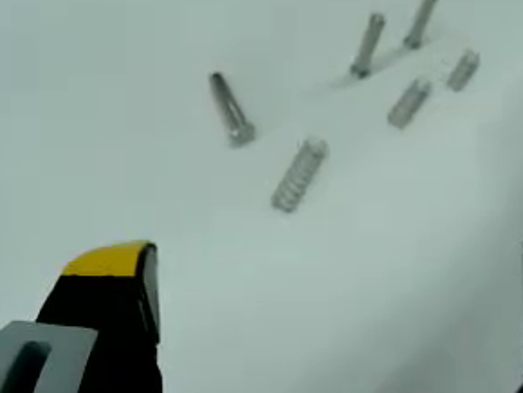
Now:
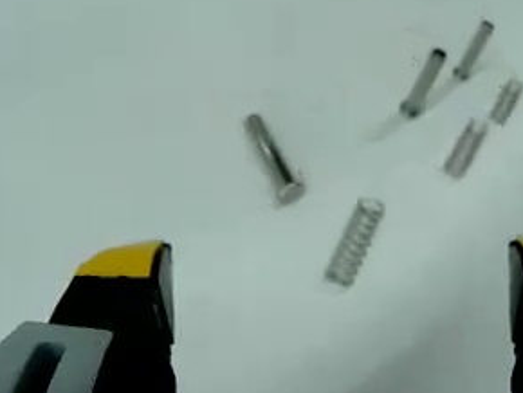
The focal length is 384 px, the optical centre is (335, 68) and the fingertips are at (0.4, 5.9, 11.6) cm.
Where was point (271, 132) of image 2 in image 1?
[231, 87]
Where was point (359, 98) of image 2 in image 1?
[313, 60]
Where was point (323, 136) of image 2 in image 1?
[277, 90]
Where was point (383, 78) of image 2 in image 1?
[336, 45]
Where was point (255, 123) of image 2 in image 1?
[217, 80]
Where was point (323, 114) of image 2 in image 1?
[279, 73]
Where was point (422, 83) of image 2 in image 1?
[367, 45]
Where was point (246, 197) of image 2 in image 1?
[206, 138]
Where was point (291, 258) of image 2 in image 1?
[239, 190]
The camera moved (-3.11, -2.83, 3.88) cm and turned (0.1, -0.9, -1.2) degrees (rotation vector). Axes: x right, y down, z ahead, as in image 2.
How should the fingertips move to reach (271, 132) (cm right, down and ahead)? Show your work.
Match in image 1: (231, 87)
Lens distortion: small
Without the rotation = (231, 87) rotated by (-0.1, 0.9, 1.2) degrees = (237, 85)
Shift in y = 85 - 132 = -47 px
Pixels from centre = 85 - 68 = 17 px
Depth = (focal length * move down - pixels from centre * move ahead) / shift = (384 * (-2.83) - 17 * 3.88) / (-47) = (-1086.72 - 65.96) / (-47) = -1152.68 / (-47) = 24.5 cm
Right of the camera = (x - centre x) * depth / focal length = (271 - 335) * 24.5 / 384 = -4.1 cm
Down from the camera = (y - centre y) * depth / focal length = (132 - 68) * 24.5 / 384 = 4.1 cm
From the fingertips = (right, down, depth) - fingertips = (-4.1, 4.1, 24.5) - (0.4, 5.9, 11.6) = (-4.5, -1.8, 12.9) cm
Between the fingers? no
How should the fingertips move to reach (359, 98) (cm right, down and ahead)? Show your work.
Match in image 1: (313, 60)
Lens distortion: small
Without the rotation = (313, 60) rotated by (-0.1, 0.9, 1.2) degrees = (319, 60)
Shift in x = 319 - 359 = -40 px
Pixels from centre = 319 - 335 = -16 px
Depth = (focal length * move right - pixels from centre * move ahead) / shift = (384 * (-3.11) - (-16) * 3.88) / (-40) = (-1194.24 - (-62.08)) / (-40) = -1132.16 / (-40) = 28.3 cm
Right of the camera = (x - centre x) * depth / focal length = (359 - 335) * 28.3 / 384 = 1.8 cm
Down from the camera = (y - centre y) * depth / focal length = (98 - 68) * 28.3 / 384 = 2.2 cm
From the fingertips = (right, down, depth) - fingertips = (1.8, 2.2, 28.3) - (0.4, 5.9, 11.6) = (1.4, -3.7, 16.7) cm
Between the fingers? no
